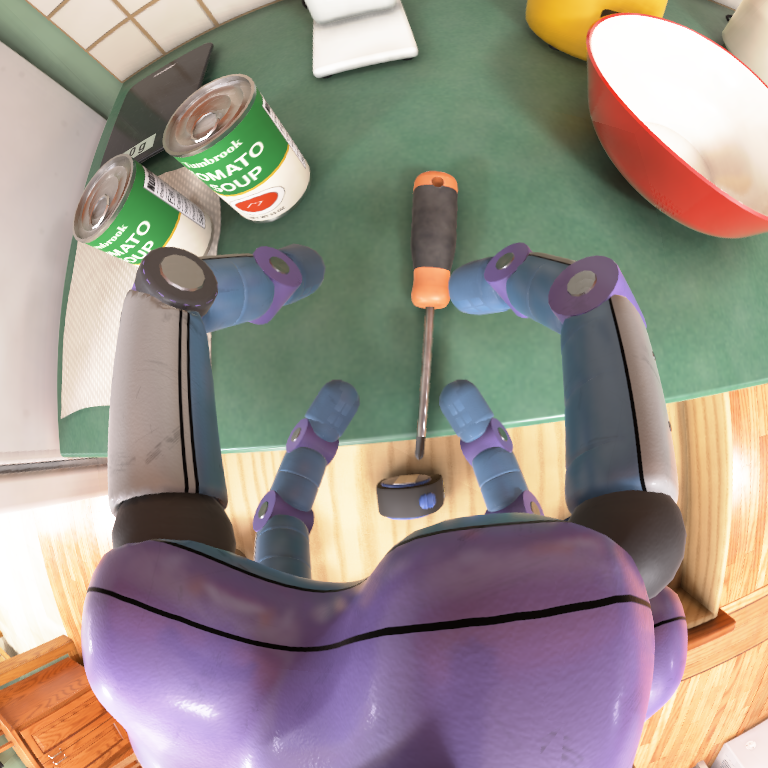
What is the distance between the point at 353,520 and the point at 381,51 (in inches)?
20.67

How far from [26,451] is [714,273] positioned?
0.775 metres

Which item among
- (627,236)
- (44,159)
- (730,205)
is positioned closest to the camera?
(730,205)

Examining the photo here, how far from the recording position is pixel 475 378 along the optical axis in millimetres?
247

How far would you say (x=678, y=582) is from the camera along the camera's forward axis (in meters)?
0.337

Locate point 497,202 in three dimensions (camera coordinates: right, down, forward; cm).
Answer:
(8.7, -13.9, 25.1)

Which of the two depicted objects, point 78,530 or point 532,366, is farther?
point 78,530

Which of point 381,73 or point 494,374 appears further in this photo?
point 381,73

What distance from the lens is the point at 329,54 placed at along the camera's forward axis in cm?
27.6

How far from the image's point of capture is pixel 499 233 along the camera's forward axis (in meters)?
0.250

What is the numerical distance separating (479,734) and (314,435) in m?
0.162

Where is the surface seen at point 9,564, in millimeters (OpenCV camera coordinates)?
(-3191, 1538, 1708)

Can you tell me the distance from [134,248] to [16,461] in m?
0.354

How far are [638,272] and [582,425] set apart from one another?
245 millimetres

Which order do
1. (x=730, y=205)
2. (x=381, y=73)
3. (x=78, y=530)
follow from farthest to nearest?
(x=78, y=530), (x=381, y=73), (x=730, y=205)

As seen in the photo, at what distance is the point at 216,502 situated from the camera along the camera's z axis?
0.197ft

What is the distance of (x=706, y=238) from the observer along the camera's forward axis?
0.213 m

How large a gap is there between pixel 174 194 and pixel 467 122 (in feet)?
0.838

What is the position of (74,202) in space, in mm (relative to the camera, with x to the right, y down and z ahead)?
(-500, -293, 399)

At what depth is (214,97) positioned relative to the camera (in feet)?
0.615

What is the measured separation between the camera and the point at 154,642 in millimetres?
31

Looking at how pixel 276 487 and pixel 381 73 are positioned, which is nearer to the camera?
pixel 276 487

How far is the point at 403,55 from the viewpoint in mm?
266
